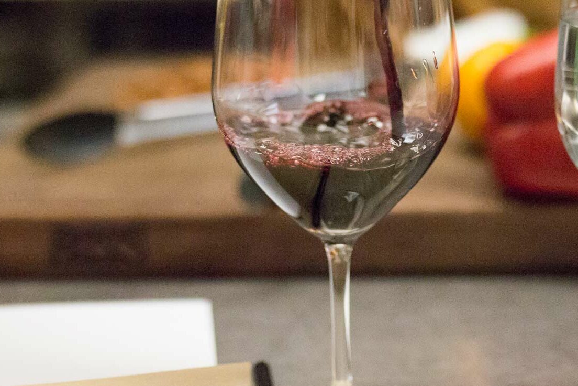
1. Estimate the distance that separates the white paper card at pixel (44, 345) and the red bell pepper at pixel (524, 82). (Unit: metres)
0.260
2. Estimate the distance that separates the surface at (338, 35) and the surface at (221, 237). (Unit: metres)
0.187
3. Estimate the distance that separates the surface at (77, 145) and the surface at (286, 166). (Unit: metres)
0.262
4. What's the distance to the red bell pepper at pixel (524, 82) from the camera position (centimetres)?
69.3
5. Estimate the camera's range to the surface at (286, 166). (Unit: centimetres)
53.9
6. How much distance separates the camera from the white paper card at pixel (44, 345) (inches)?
23.8
